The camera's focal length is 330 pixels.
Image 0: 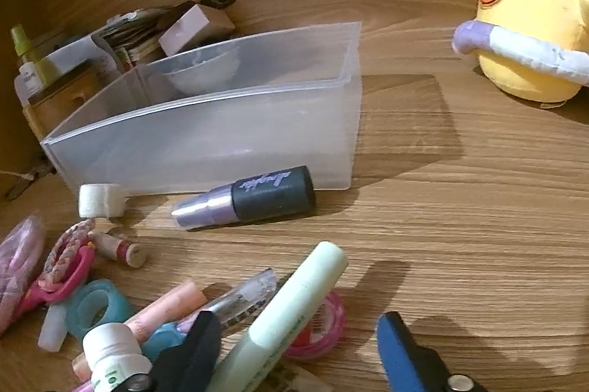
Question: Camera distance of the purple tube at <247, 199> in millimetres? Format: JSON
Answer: {"estimate_mm": 180}

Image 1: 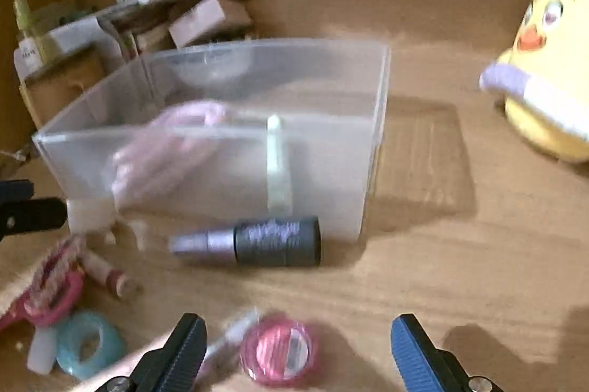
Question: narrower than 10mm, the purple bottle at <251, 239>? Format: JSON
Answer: {"estimate": false}

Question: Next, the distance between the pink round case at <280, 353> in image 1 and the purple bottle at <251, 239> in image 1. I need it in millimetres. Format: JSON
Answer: {"estimate_mm": 61}

